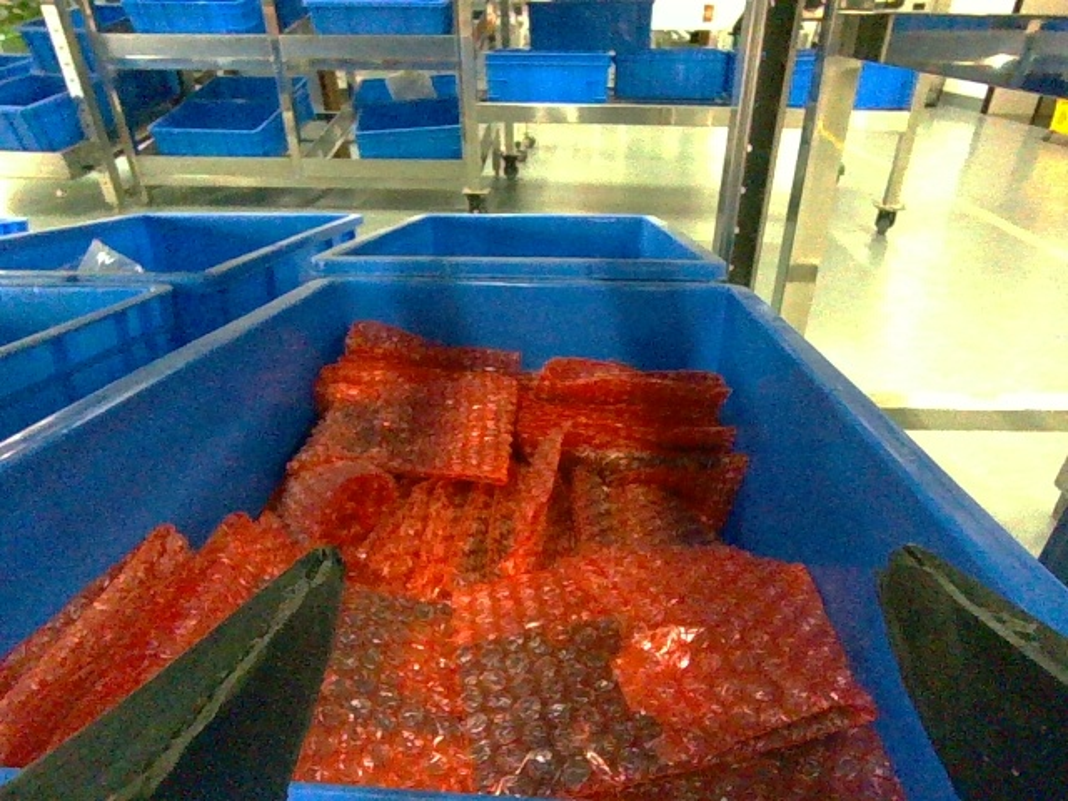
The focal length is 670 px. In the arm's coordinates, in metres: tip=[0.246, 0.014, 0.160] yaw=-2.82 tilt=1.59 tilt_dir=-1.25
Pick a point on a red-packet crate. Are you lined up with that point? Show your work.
Red-packet crate: at (35, 708)
Going straight down, the gripper lands: below the image
Error right in the image: about -0.173 m
Error up in the image: about 0.063 m
Image right, in the arm's axes = (cos(yaw), sin(yaw)) = (cos(-2.82), sin(-2.82)) = (-0.949, -0.316)
Image up, in the arm's axes = (-sin(yaw), cos(yaw)) = (0.316, -0.949)
Move = error right * image right + error up * image up = -0.173 * (-0.949, -0.316) + 0.063 * (0.316, -0.949) = (0.184, -0.005) m
Goal = tip + move = (0.246, 0.014) + (0.184, -0.005) = (0.430, 0.009) m
Length of the move = sqrt(0.184^2 + (-0.005)^2) = 0.184 m
Lined up (within 0.02 m)? 0.184 >= 0.02, so no
